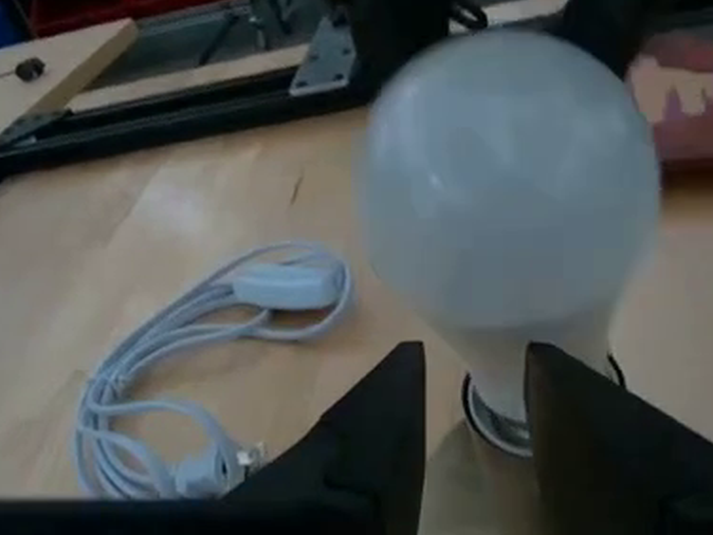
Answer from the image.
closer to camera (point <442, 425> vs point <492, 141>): Point <492, 141>.
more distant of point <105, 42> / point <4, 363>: Point <105, 42>.
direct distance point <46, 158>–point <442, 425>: 18.6 in.
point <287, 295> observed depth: 12.2 in.
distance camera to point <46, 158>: 22.3 in.
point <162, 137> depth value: 21.2 in.
